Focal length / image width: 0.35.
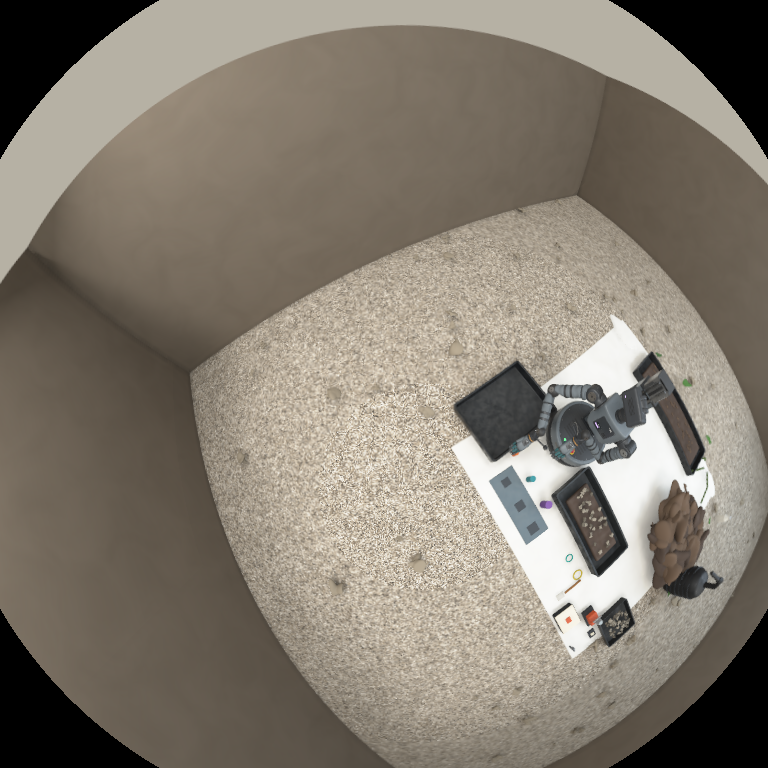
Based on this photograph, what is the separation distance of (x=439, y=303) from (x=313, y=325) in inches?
44.80

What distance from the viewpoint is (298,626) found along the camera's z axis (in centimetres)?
137.4

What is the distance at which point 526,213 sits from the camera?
2.613 m

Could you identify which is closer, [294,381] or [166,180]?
[166,180]

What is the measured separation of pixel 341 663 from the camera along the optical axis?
121.4cm

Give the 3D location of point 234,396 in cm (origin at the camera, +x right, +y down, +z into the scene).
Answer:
(-136.5, 11.4, 218.9)

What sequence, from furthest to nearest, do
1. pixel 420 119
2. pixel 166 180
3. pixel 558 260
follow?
pixel 558 260, pixel 420 119, pixel 166 180

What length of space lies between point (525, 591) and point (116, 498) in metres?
2.699

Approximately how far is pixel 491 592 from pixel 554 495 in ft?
2.606

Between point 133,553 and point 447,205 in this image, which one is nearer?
point 133,553

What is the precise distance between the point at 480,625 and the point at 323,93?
12.160ft

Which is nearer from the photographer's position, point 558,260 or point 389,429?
point 389,429

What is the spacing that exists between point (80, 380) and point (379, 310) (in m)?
2.444

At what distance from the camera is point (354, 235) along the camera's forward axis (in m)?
2.162

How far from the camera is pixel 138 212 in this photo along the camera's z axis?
969 mm

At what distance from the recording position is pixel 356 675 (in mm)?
1155

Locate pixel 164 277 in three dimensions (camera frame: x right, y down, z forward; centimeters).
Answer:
(-171.1, -83.0, 148.0)

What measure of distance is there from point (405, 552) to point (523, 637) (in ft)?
3.907

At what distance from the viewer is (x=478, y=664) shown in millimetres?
1084

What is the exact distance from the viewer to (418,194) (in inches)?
80.20

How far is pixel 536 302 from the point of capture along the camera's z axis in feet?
6.883

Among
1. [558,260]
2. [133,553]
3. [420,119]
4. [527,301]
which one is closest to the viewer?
[133,553]

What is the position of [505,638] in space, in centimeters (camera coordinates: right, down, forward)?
(86.4, 181.0, 114.7)
